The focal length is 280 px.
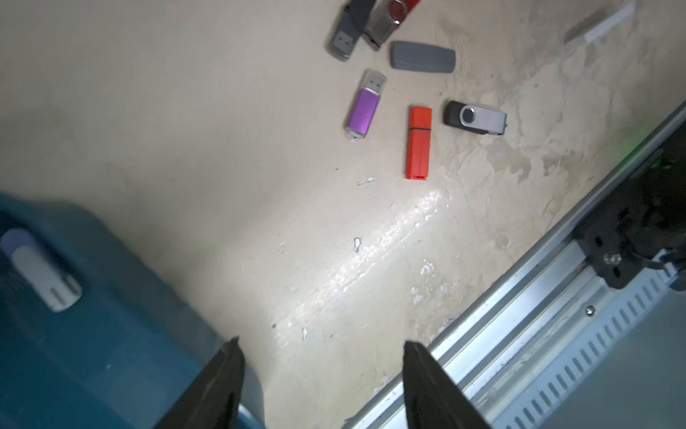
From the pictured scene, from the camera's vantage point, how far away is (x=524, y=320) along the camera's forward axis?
275 mm

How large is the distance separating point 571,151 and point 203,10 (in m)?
0.333

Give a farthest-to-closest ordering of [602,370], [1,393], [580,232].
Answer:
1. [602,370]
2. [580,232]
3. [1,393]

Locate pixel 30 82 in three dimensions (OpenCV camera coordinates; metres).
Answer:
(-0.208, -0.082, 0.168)

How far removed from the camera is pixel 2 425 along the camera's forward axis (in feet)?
0.601

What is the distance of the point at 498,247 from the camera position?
26.2 centimetres

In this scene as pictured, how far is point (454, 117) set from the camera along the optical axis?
0.233 metres

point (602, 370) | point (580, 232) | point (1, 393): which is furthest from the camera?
point (602, 370)

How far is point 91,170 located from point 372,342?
0.244 m

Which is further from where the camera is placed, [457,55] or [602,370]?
[602,370]

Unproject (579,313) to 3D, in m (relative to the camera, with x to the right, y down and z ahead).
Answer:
(0.225, 0.088, 0.286)

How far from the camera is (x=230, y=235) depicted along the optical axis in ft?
0.678

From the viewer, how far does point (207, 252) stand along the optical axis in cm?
20.4

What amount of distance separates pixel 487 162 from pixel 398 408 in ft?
0.707

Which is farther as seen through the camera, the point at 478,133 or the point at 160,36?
the point at 478,133

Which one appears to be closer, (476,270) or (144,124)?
(144,124)

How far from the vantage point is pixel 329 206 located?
22.2cm

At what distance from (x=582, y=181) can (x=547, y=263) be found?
8.0 cm

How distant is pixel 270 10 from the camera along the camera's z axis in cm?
19.6

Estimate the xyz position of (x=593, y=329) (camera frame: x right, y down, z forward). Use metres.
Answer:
(0.242, 0.104, 0.292)

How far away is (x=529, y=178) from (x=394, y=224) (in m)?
0.135

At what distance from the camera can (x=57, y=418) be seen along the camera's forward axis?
0.628ft

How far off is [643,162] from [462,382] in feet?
0.866
